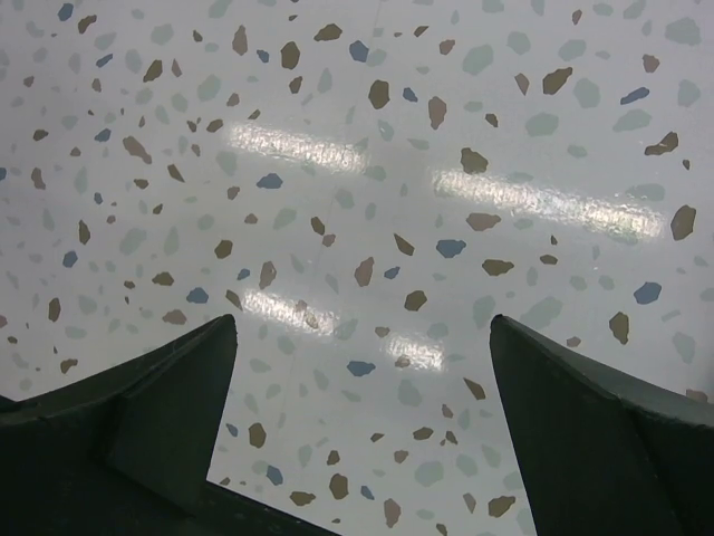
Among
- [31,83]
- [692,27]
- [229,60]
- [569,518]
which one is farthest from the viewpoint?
[31,83]

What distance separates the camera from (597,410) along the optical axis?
3.20 inches

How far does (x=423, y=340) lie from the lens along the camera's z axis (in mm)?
294

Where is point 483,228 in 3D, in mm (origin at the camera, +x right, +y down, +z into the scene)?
(75, -30, 282)

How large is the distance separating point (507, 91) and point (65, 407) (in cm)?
28.1

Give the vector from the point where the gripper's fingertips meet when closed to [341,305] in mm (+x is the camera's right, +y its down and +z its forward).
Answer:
(-15, 3, 156)

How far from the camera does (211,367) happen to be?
12.5cm

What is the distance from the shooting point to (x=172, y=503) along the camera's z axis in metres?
0.100

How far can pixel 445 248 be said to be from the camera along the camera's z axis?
288 mm

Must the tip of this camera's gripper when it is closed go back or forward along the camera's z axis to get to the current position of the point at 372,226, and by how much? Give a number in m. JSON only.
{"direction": "forward", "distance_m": 0.148}

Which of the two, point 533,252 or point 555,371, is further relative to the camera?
point 533,252

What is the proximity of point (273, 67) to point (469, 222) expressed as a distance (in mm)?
175

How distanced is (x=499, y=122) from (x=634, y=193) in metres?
0.092

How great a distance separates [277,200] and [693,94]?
0.265 m

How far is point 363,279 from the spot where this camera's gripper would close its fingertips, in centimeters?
15.2

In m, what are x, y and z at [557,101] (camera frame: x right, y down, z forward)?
(0.118, -0.107, 0.268)

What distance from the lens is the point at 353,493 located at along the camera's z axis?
0.310m

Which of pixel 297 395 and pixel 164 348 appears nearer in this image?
pixel 164 348

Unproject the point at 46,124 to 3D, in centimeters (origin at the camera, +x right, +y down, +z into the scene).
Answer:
(-26.1, -12.3, 35.4)

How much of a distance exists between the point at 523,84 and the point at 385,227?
124 millimetres

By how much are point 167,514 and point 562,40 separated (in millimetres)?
307

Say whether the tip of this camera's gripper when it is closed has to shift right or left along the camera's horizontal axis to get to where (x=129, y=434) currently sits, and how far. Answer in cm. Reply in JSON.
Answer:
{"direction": "left", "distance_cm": 4.4}

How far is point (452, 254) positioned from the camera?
287 millimetres

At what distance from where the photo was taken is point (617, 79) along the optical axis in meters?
0.260

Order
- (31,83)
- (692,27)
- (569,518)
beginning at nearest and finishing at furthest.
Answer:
(569,518) → (692,27) → (31,83)

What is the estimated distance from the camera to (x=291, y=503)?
321 millimetres

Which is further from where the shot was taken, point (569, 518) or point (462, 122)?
point (462, 122)
